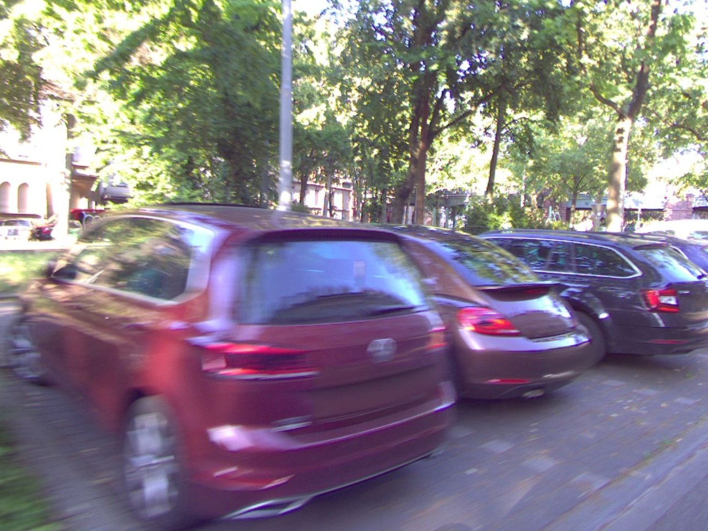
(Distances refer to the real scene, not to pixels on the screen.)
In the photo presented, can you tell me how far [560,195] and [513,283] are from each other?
6456cm

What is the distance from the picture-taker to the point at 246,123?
14.0m

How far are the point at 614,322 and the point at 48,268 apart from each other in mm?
5510

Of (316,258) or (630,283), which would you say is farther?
(630,283)

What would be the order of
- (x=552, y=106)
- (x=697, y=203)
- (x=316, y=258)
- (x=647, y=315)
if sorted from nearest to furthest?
(x=316, y=258) → (x=647, y=315) → (x=552, y=106) → (x=697, y=203)

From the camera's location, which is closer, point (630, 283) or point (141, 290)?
point (141, 290)

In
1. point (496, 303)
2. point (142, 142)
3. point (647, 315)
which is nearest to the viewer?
point (496, 303)

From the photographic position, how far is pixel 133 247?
3198 millimetres

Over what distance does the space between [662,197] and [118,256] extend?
84.9m

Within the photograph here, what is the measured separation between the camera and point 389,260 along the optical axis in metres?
2.97

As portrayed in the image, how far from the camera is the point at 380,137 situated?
21.3 meters

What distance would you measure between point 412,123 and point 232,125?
20.5 feet

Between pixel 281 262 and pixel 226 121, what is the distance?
11.0 m

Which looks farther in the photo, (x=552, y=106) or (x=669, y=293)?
(x=552, y=106)

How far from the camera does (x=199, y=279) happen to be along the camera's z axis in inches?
105

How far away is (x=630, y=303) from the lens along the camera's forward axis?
6085mm

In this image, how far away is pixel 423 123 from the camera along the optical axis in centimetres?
1681

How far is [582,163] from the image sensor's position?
3050 centimetres

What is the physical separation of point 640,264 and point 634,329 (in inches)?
26.9

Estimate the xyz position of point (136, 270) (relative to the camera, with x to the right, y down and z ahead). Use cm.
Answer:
(-127, 3, 311)

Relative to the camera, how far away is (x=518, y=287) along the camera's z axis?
4.73 metres

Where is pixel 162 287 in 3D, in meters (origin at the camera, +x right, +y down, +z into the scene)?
(-1.01, 0.11, 2.83)

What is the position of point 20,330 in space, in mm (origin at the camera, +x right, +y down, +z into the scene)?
(-2933, 552, 4630)
